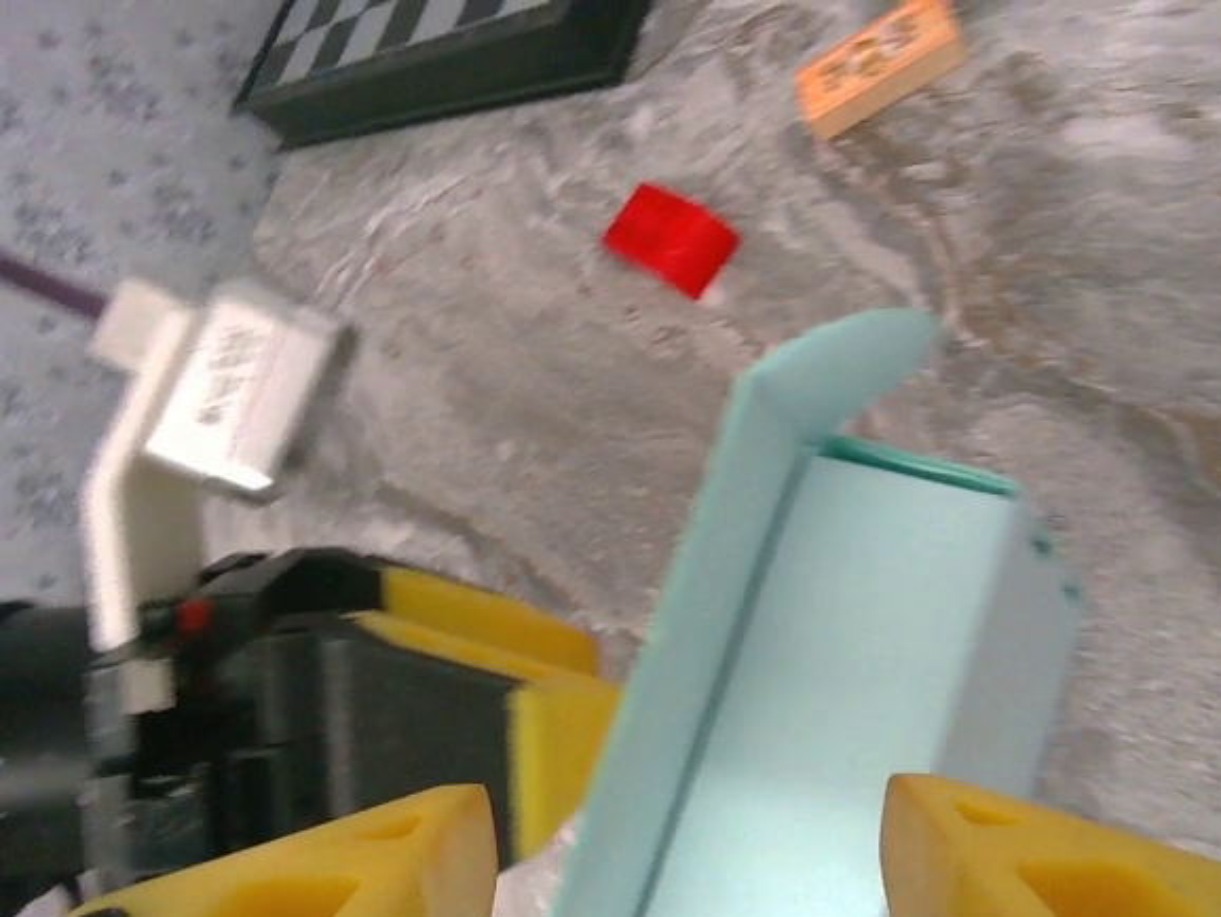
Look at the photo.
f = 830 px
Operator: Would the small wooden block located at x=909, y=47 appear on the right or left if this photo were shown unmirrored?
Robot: right
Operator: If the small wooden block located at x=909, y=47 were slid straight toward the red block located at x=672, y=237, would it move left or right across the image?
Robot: left
